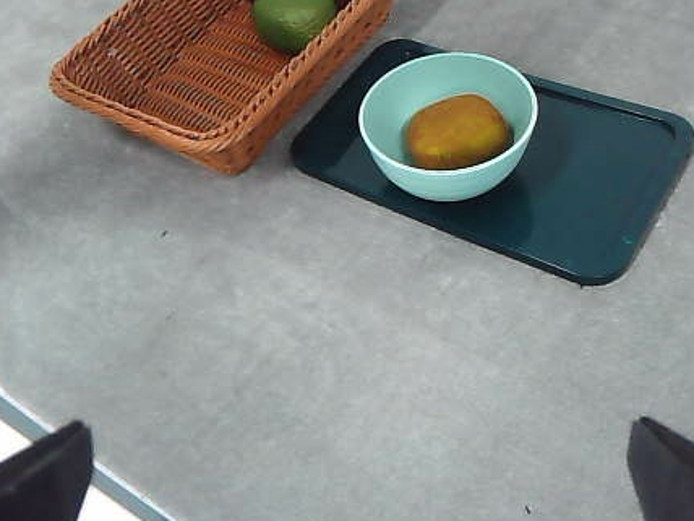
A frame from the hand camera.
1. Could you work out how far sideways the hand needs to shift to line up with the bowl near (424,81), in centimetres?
right 4.7 cm
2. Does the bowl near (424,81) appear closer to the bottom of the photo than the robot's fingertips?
no
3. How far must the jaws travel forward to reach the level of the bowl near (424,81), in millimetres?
roughly 443 mm
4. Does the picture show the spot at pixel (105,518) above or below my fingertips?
below
